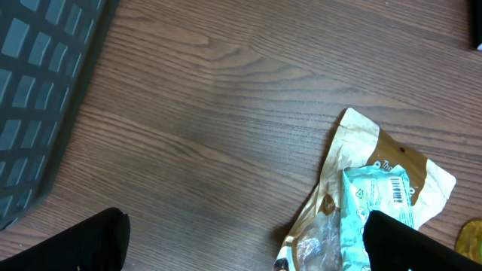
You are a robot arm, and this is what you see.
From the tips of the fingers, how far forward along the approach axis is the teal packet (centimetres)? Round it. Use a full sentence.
Projected onto the approach axis, the distance from the fingertips to the teal packet comes to 12 centimetres.
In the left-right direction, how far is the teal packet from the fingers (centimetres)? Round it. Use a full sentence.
Measured sideways from the fingers, the position of the teal packet is 13 centimetres to the right.
